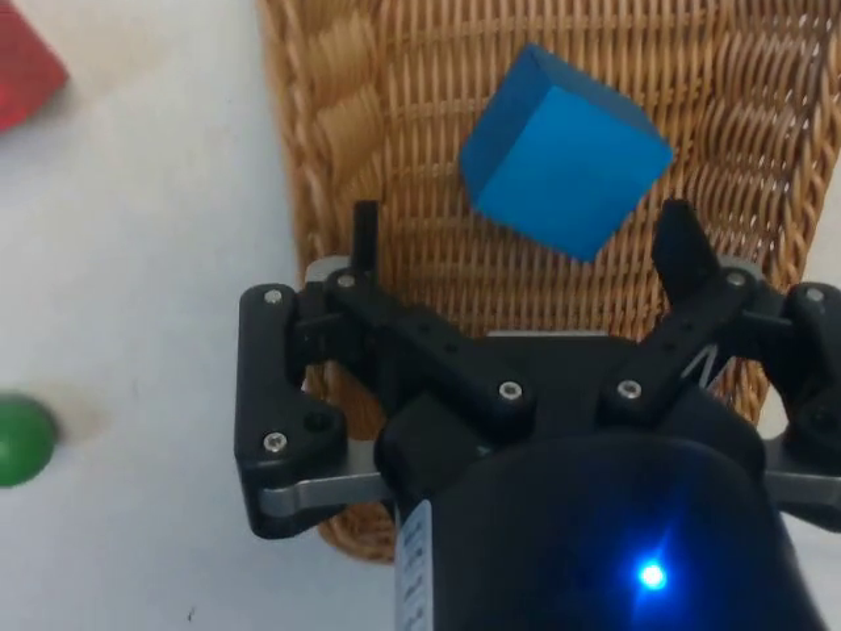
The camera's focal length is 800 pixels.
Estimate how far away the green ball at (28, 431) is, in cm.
37.1
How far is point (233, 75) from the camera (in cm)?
30.8
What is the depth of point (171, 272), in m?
0.35
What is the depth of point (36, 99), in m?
0.27
